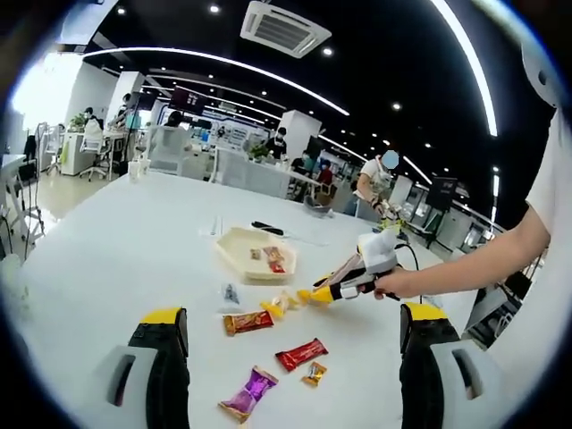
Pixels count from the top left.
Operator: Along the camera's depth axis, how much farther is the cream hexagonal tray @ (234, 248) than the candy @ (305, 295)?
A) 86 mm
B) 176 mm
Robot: A)
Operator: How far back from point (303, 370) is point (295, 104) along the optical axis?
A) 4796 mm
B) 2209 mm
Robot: A)
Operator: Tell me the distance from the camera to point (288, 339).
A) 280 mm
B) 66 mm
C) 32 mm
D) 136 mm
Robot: A)
